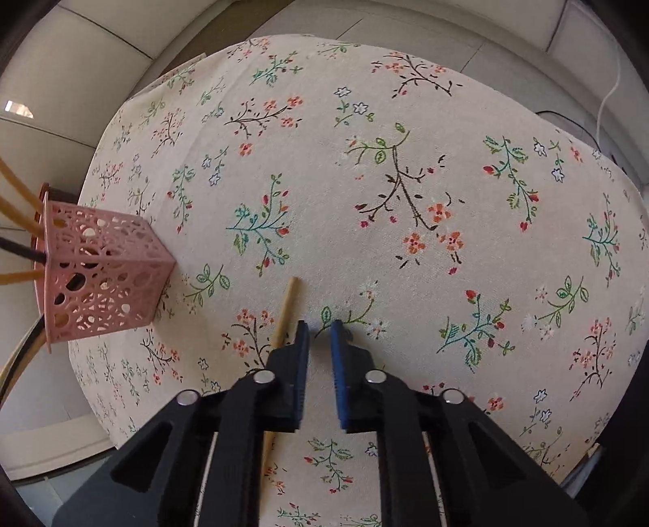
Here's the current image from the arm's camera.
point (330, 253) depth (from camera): 0.128m
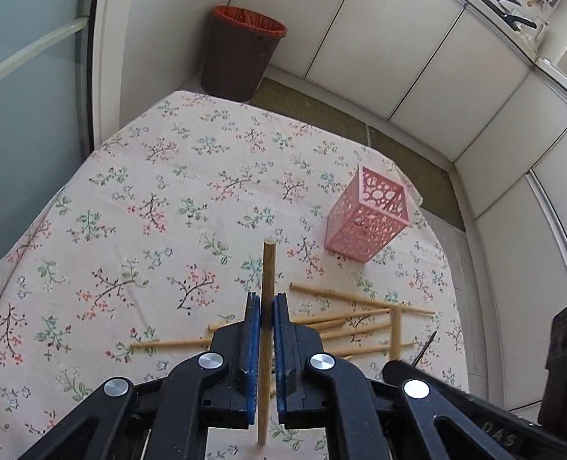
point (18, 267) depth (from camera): 0.224m
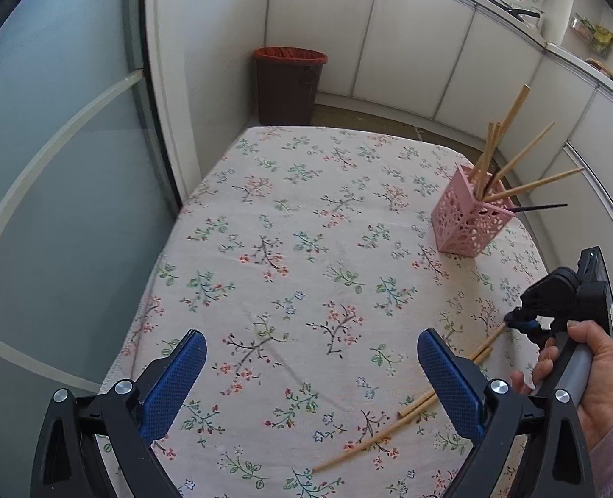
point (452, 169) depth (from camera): 0.440m
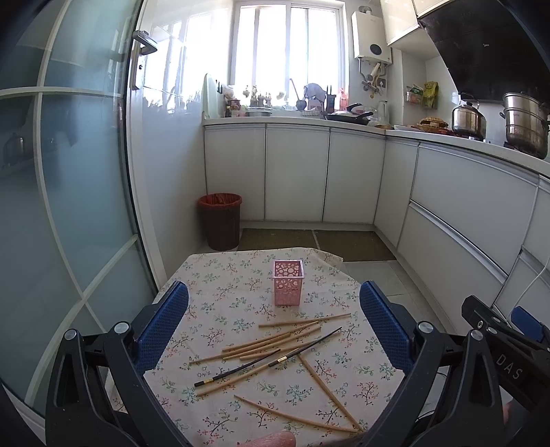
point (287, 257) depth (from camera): 0.742m
